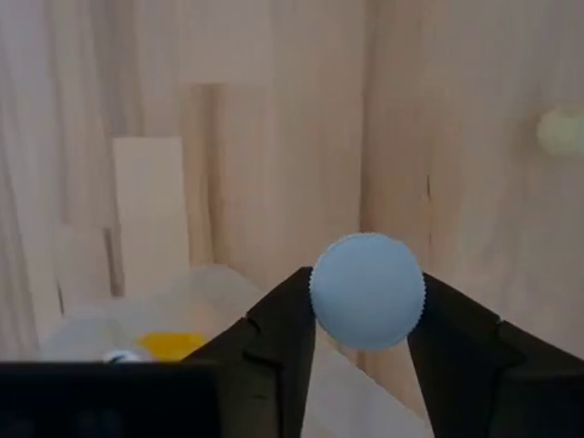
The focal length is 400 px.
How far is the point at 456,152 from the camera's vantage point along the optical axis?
0.168 meters

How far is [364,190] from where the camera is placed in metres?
0.182

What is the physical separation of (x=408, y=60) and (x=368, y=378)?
0.156 meters

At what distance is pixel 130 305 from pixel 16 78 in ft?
0.444

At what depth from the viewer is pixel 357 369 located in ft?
0.659

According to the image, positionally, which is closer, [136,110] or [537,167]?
[537,167]

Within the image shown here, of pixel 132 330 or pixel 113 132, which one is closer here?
pixel 113 132

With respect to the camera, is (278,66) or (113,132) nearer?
(278,66)

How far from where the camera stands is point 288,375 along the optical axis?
6.9 cm

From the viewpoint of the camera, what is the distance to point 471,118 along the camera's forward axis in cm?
16.3

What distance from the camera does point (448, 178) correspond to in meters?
0.171

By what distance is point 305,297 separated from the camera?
0.285ft

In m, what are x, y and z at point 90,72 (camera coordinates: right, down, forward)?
(-0.101, -0.074, 0.209)

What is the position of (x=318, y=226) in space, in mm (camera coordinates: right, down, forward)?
(13, 4, 192)

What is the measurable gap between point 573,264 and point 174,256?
19.5 centimetres

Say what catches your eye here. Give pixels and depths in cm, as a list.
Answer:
- round white cap [365,292]: 8.7 cm

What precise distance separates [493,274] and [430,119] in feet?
0.251

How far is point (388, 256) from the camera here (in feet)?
0.287
